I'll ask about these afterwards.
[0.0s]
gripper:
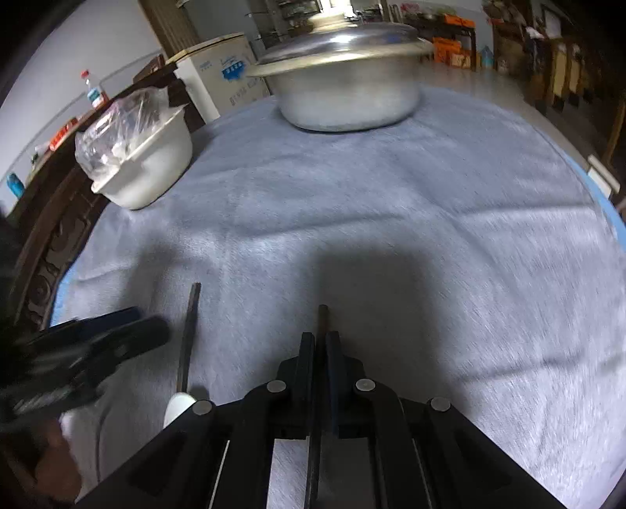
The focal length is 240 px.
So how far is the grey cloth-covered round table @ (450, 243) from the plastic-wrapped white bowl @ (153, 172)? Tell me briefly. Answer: Close to 325 mm.
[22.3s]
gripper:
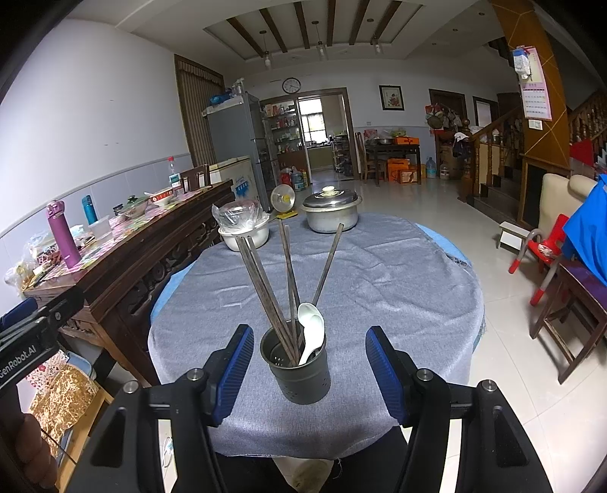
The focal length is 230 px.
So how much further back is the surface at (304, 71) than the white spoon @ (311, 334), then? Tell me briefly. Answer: Just about 3201 mm.
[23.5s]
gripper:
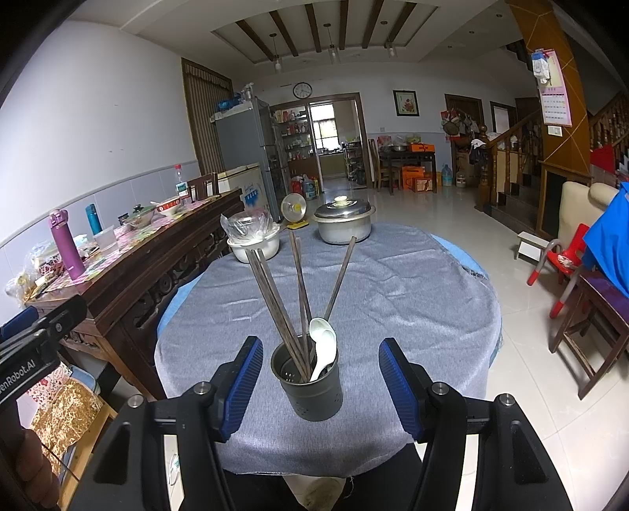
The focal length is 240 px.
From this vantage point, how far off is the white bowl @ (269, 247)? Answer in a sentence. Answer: Its depth is about 753 mm.
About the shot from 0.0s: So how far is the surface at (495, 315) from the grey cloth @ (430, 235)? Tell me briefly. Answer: Best guess: 60 mm.
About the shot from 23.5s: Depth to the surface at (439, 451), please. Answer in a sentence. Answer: Its depth is about 49 mm.
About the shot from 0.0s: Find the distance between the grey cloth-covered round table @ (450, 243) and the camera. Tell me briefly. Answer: About 126 mm.
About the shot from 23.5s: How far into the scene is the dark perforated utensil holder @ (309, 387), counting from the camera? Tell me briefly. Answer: Maybe 248 mm.
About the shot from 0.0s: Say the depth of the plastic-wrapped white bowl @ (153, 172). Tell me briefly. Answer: 232 mm.
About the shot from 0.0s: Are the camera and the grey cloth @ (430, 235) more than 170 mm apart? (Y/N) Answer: N
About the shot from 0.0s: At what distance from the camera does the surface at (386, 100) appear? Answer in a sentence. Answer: I'd estimate 177 mm.
